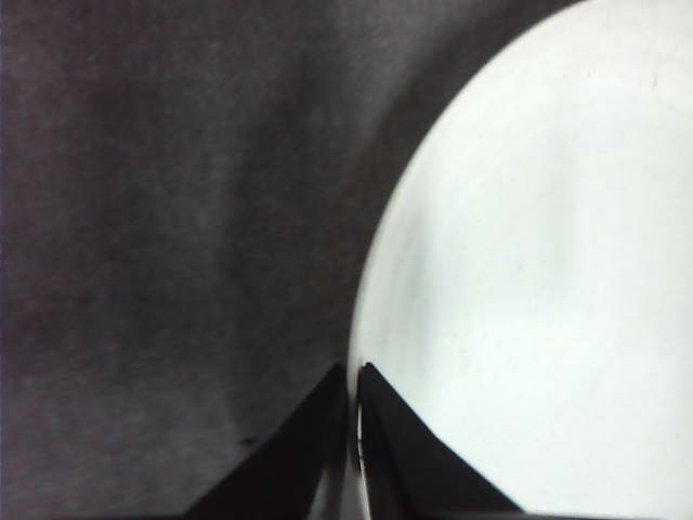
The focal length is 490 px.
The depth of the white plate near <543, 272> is 15 cm.
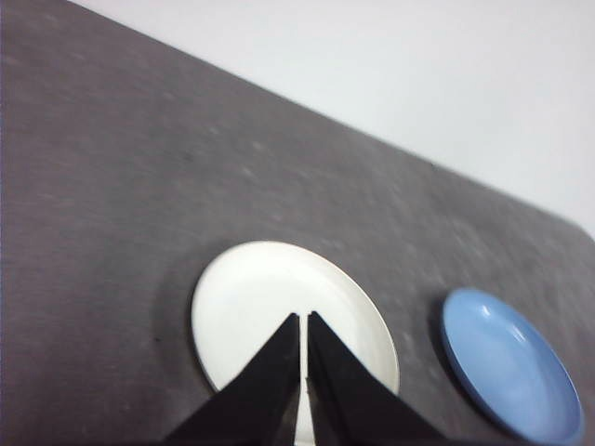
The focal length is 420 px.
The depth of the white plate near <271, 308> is 40 cm.
